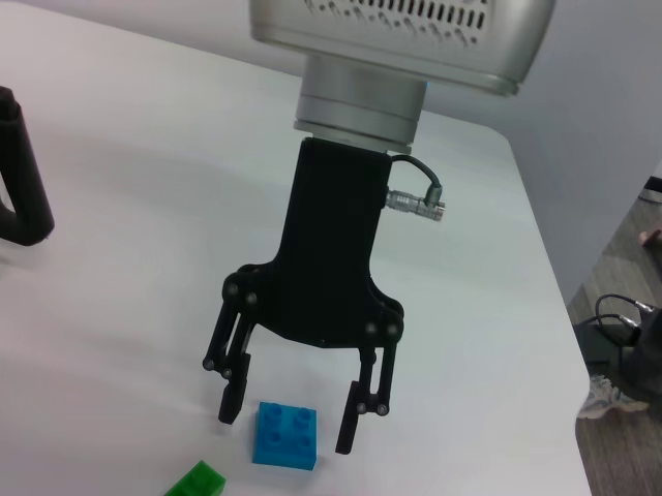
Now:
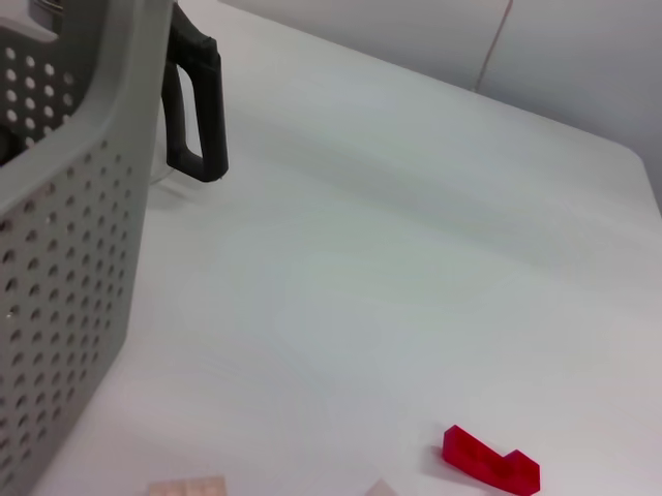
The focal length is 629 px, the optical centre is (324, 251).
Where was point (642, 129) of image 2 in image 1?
[506, 110]
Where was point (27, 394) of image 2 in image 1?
out of view
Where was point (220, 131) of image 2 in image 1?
[35, 189]
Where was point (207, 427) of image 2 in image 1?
out of view
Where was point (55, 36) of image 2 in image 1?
out of view
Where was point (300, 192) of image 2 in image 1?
[149, 234]
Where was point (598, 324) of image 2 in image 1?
[471, 336]
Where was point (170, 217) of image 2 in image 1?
out of view
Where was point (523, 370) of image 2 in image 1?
[398, 405]
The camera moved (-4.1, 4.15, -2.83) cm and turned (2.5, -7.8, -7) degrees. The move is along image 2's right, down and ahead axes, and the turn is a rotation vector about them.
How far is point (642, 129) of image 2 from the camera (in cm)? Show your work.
In image 1: (506, 110)
Lens distortion: small
With the camera's turn undone = (506, 110) rotated by (-2.5, 7.8, 7) degrees = (616, 161)
Disparity in y = 161 - 129 = 32 px
Pixels from centre = 161 - 251 = -90 px
Depth = (focal length * move down - pixels from centre * move ahead) / disparity = (629 * 4.15 - (-90) * (-2.83)) / 32 = (2610.35 - 254.7) / 32 = 2355.65 / 32 = 73.6 cm
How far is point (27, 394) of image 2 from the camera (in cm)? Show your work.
In image 1: out of view, so can't triangulate
Depth ~ 21.0 cm
